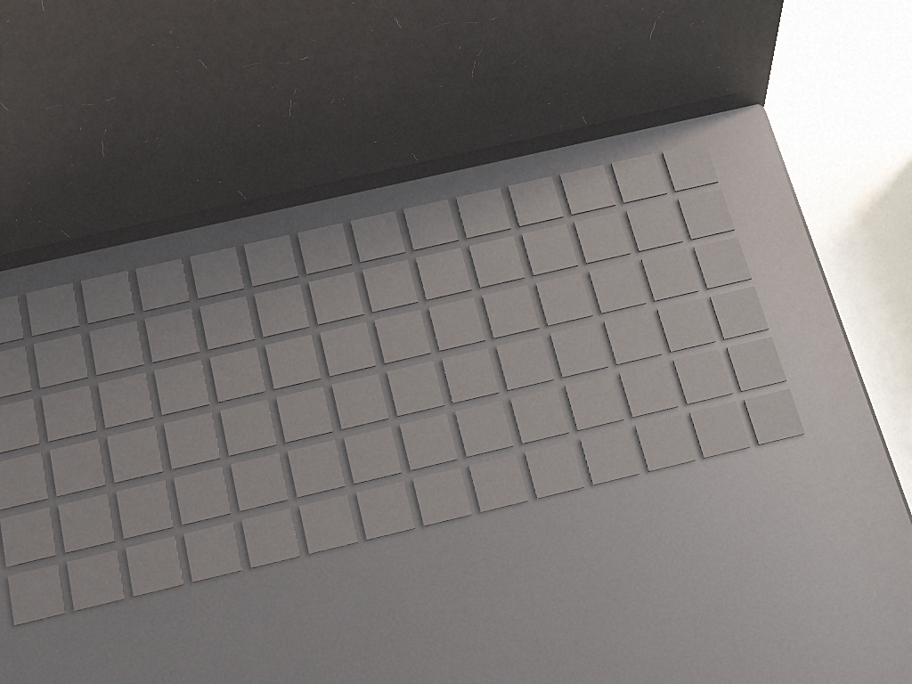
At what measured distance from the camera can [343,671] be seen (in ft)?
1.368

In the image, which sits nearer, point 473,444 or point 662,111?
point 473,444

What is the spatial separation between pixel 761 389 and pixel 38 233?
24.9cm

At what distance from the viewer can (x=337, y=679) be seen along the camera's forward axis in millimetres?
416

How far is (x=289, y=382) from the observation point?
447mm

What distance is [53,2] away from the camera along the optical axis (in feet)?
1.232

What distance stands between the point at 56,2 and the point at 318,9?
7.6cm

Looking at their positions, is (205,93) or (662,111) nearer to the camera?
(205,93)

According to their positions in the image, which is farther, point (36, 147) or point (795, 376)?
point (795, 376)

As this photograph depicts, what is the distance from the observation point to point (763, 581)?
42.7 cm

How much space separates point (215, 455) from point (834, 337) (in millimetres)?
212

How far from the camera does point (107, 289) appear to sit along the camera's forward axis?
45.7 cm

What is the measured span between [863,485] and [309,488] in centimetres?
18.2

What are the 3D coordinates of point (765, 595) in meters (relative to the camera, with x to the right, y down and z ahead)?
(0.099, 0.081, 0.425)

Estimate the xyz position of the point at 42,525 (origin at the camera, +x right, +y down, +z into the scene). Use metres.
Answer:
(-0.134, 0.059, 0.430)

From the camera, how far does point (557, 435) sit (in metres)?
0.441

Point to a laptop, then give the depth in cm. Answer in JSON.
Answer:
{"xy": [425, 354], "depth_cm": 45.0}

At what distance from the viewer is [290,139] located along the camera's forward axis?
1.446ft
